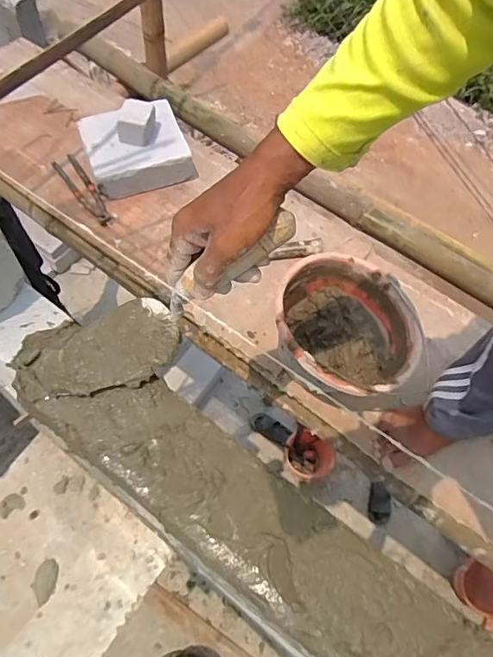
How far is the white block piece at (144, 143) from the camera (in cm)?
110.3
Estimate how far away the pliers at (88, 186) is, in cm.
109.2
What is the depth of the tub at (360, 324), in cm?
84.2
